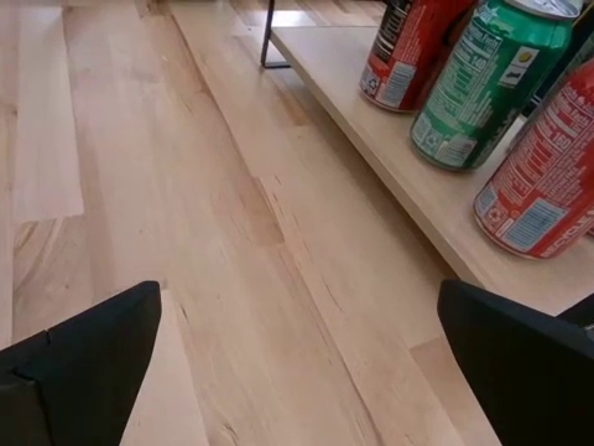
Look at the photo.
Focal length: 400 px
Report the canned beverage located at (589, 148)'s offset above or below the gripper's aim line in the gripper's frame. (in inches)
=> It's 0.8in up.
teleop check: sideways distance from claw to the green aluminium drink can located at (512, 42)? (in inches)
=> About 5.5in to the right.
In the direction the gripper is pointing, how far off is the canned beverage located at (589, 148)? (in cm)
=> Looks like 11.3cm.
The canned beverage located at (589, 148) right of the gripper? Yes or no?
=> yes
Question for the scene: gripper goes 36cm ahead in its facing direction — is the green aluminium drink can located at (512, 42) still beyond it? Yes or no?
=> no
